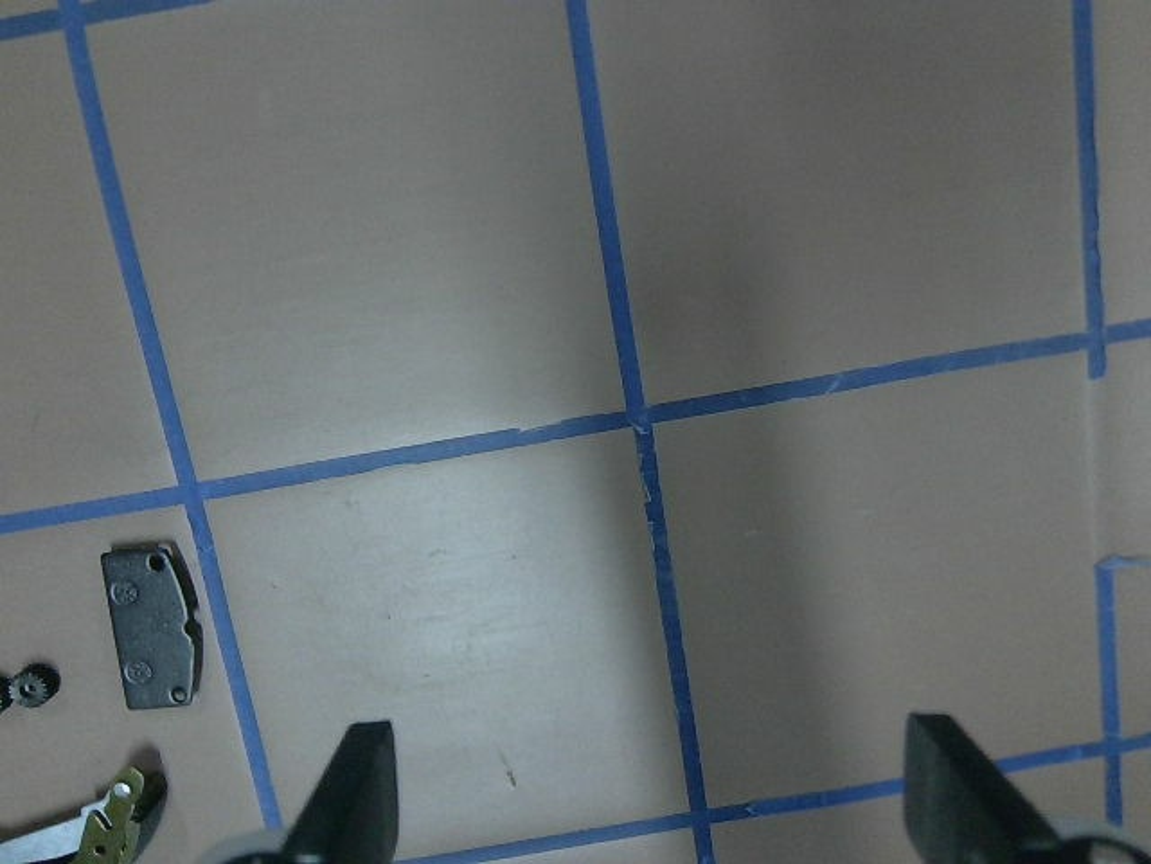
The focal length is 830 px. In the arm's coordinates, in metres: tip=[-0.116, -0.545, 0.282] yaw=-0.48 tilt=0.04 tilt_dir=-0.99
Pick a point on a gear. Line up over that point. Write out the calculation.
Gear: pixel (38, 683)
Spot straight below the gripper: (591, 473)
Offset right in the image ≈ -0.300 m
Offset up in the image ≈ -0.108 m
Image right, in the arm's axes = (cos(yaw), sin(yaw)) = (cos(-0.48), sin(-0.48)) = (0.887, -0.462)
Image up, in the arm's axes = (-sin(yaw), cos(yaw)) = (0.462, 0.887)
Move = offset right × image right + offset up × image up = -0.300 × (0.887, -0.462) + (-0.108) × (0.462, 0.887) = (-0.316, 0.043) m
New position = tip + move = (-0.116, -0.545) + (-0.316, 0.043) = (-0.432, -0.502) m
Distance to move = √((-0.316)² + 0.043²) = 0.319 m
Lined up before the move (within 0.02 m)? 0.319 ≥ 0.02, so no
